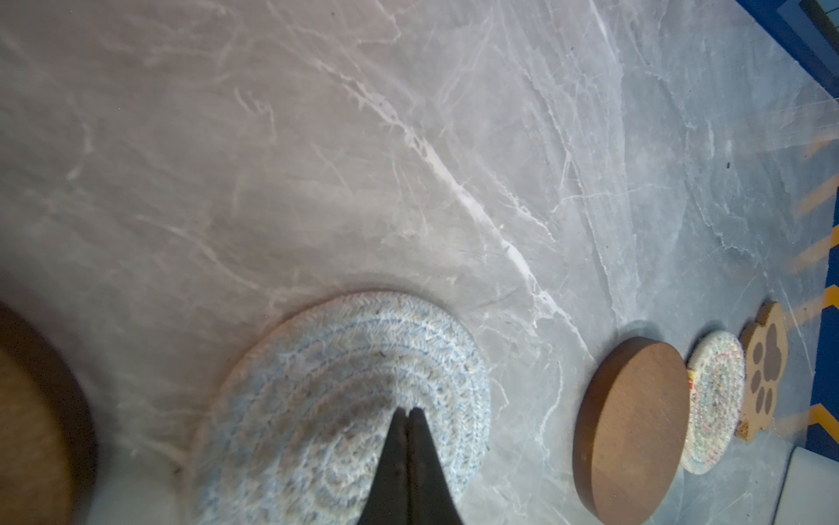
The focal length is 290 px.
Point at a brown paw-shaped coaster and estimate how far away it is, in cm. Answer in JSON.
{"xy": [758, 379], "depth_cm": 27.3}
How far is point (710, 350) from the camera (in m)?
0.221
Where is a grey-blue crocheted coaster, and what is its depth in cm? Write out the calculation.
Pixel: (374, 352)
Edge pixels: (210, 408), (489, 408)
Size in the image = 489 - 210 = 279 px
Actual size: about 10.3 cm
Depth = focal length * actual size / size in the image = 290 * 10.3 / 279 = 10.7 cm
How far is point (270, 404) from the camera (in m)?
0.092
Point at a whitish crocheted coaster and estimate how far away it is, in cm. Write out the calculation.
Pixel: (718, 362)
Edge pixels: (708, 470), (719, 331)
Size in the image = sqrt((719 - 708)^2 + (470 - 331)^2) = 139 px
Actual size: about 10.8 cm
Depth = focal length * actual size / size in the image = 290 * 10.8 / 139 = 22.5 cm
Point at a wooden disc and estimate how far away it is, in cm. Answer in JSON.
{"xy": [630, 432], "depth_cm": 17.1}
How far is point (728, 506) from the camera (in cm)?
28.3
